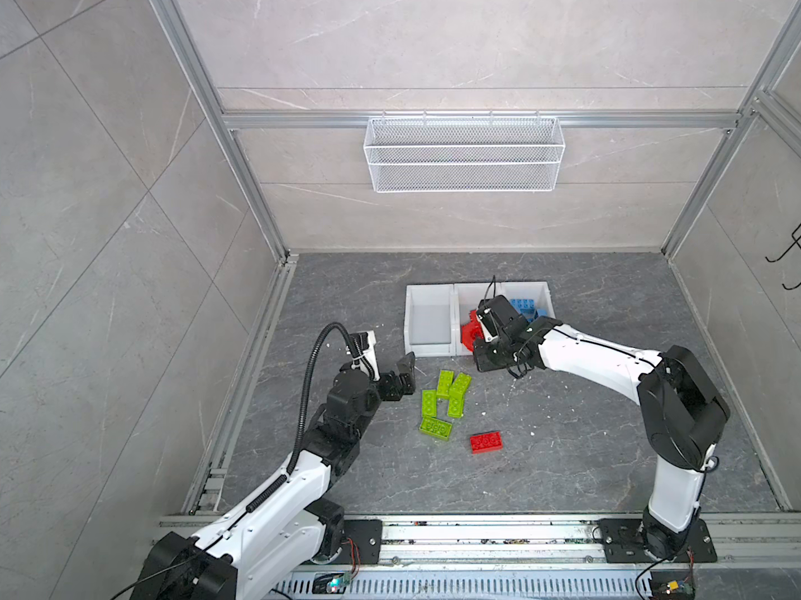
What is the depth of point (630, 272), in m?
1.19
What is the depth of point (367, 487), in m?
0.81
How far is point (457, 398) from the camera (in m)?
0.92
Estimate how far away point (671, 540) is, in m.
0.65
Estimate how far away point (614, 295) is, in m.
1.13
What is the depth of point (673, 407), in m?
0.48
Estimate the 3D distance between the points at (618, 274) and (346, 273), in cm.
79.0
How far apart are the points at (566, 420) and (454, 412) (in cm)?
24.9
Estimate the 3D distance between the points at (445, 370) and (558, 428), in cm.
28.5
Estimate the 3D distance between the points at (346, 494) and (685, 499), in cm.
60.2
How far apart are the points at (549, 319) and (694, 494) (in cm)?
32.0
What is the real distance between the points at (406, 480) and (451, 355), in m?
0.30
